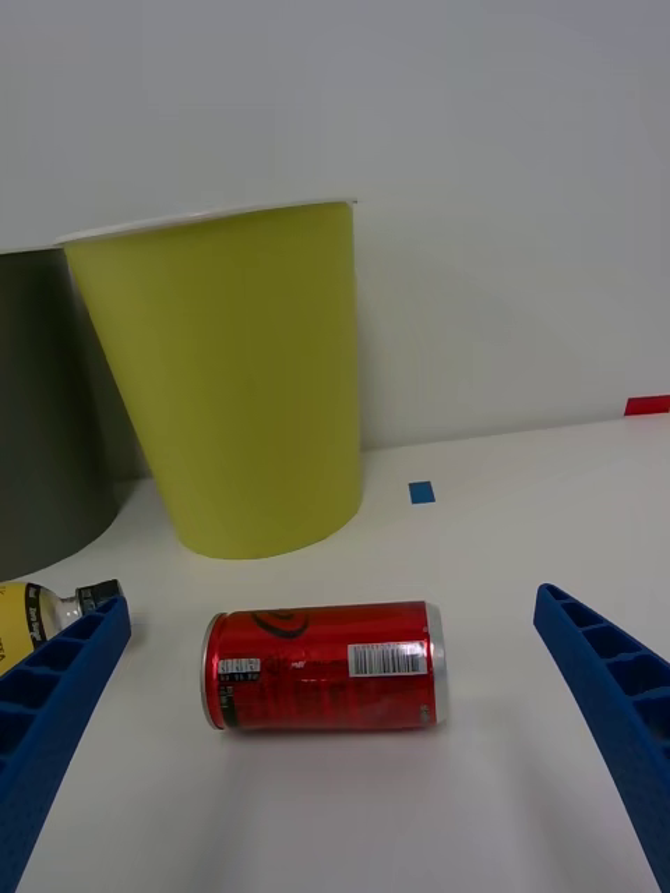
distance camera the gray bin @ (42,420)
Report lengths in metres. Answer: 0.398 m.
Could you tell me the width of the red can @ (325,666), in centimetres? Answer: 5.3 cm.
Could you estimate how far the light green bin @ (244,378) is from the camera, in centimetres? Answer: 33.7 cm.
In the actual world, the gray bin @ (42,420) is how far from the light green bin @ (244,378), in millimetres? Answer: 171 mm.
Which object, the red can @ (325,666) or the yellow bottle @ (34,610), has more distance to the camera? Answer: The yellow bottle.
